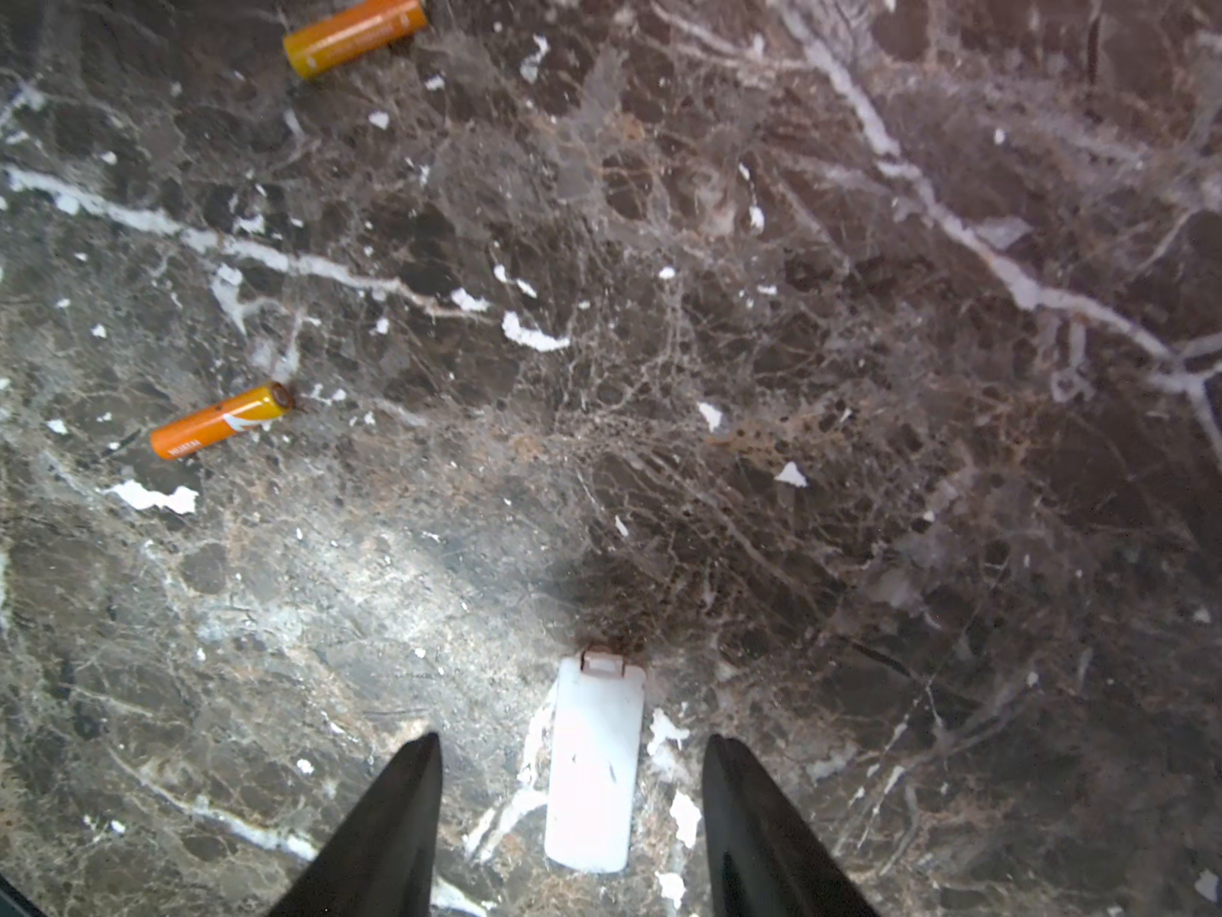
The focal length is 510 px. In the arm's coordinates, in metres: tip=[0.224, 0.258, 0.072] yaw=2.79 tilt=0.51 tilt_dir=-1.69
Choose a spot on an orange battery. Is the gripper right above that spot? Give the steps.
Orange battery: pixel (246, 412)
Spot straight below the gripper: (587, 662)
Offset right in the image ≈ -0.102 m
Offset up in the image ≈ 0.070 m
Image right, in the arm's axes = (cos(yaw), sin(yaw)) = (cos(2.79), sin(2.79)) = (-0.939, 0.344)
Image up, in the arm's axes = (-sin(yaw), cos(yaw)) = (-0.344, -0.939)
Move = offset right × image right + offset up × image up = -0.102 × (-0.939, 0.344) + 0.070 × (-0.344, -0.939) = (0.072, -0.101) m
Target = tip + move = (0.224, 0.258) + (0.072, -0.101) = (0.296, 0.157) m
Distance to move = √(0.072² + (-0.101)²) = 0.124 m
Lined up (within 0.02 m)? 0.124 ≥ 0.02, so no
